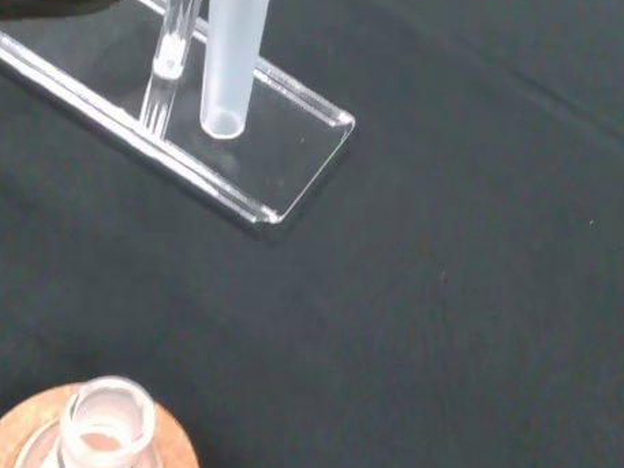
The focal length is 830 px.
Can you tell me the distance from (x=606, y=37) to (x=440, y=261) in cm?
29.6

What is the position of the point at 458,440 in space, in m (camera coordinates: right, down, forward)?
(0.067, 0.095, 0.385)

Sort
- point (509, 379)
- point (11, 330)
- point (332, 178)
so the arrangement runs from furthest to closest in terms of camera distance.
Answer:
point (332, 178)
point (509, 379)
point (11, 330)

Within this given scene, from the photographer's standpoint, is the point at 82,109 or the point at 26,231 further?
the point at 82,109

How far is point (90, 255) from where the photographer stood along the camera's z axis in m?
0.378

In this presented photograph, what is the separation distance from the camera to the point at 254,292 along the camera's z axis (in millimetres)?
395

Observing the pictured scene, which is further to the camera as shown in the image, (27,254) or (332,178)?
(332,178)

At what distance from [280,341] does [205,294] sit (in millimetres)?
41

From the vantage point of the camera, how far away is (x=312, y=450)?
0.358 meters

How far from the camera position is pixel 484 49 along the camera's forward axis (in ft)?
1.880

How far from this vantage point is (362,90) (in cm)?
50.6

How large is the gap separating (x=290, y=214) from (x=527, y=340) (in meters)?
0.140

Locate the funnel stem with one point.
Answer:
(230, 42)

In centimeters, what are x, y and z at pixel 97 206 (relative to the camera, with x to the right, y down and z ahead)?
(-10.0, -1.3, 39.5)

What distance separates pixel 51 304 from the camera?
1.175 ft

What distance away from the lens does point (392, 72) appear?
52.5 centimetres

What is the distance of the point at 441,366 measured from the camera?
406mm

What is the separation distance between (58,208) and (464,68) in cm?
29.1
